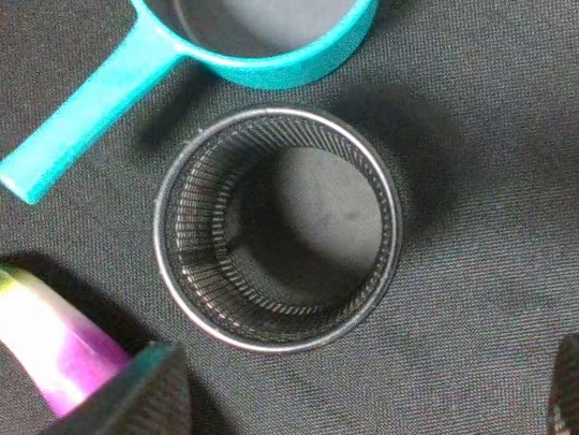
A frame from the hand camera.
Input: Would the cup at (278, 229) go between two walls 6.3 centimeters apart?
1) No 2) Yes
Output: 1
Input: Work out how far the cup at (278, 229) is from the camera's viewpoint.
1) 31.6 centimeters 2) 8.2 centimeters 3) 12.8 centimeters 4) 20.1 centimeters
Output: 1
